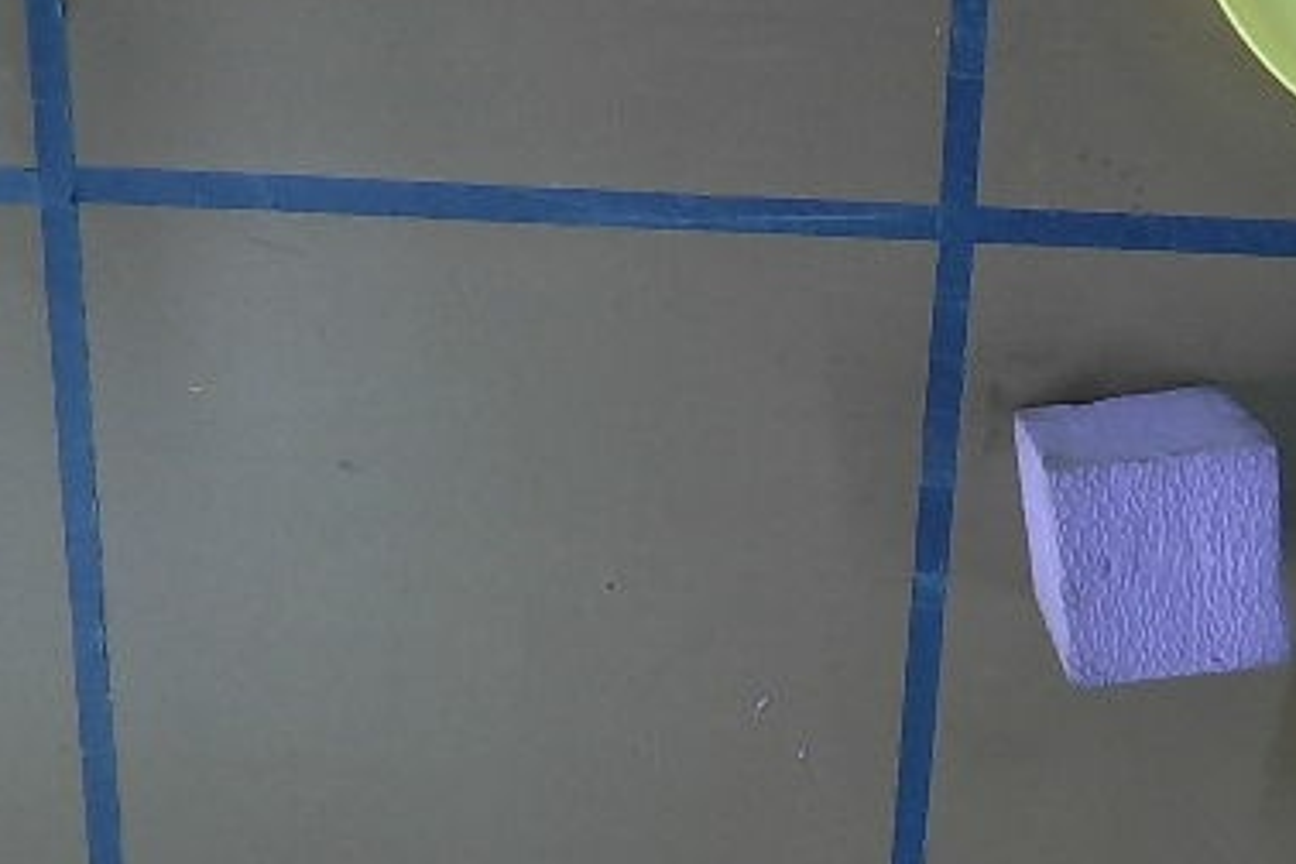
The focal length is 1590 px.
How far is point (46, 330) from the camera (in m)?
0.44
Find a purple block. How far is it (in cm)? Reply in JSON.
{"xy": [1150, 488], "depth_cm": 39.3}
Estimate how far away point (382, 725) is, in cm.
47.7
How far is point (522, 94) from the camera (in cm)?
42.7
